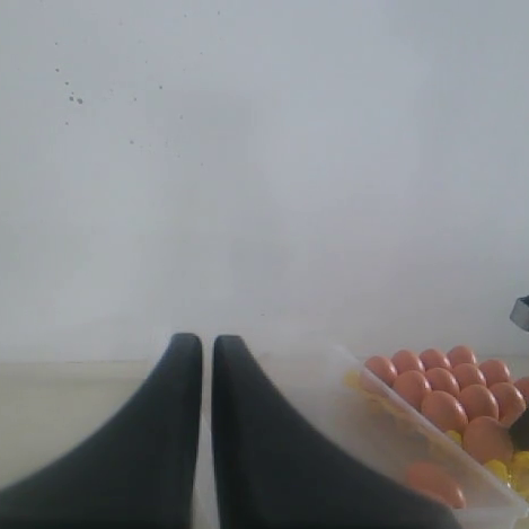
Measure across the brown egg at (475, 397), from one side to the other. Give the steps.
Actual size ~ 2.9 cm
Edge pixels: (470, 386), (485, 415)
Size in pixels = sqrt((485 - 470)**2 + (415 - 386)**2) = 33 px
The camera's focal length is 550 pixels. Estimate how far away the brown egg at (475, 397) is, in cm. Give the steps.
Depth = focal length * actual size / size in pixels = 550 * 2.9 / 33 = 48.3 cm
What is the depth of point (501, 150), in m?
0.716
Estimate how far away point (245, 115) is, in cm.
62.5
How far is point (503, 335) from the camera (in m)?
0.807
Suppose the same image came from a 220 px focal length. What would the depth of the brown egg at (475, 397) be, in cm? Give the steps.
Depth = focal length * actual size / size in pixels = 220 * 2.9 / 33 = 19.3 cm
